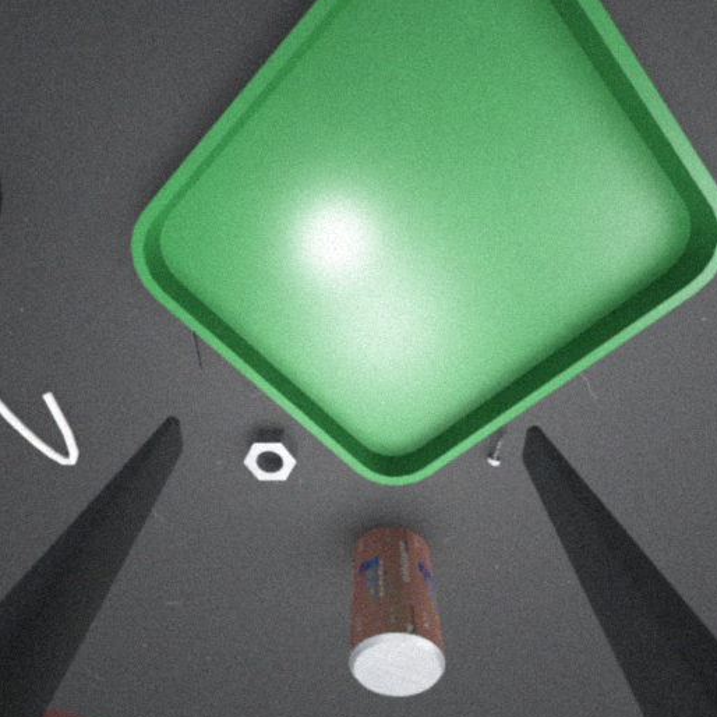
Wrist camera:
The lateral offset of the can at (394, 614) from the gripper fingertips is 3.2 cm right.
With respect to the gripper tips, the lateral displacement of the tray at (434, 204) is 5.4 cm right.
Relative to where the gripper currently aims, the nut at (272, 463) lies 7.2 cm left and 17.9 cm down.
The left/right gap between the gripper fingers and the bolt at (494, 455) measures 12.0 cm right.
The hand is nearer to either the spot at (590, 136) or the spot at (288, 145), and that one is the spot at (288, 145).
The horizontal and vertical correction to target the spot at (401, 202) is 3.1 cm right and 4.4 cm up.
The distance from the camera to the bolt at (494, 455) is 38.9 cm.
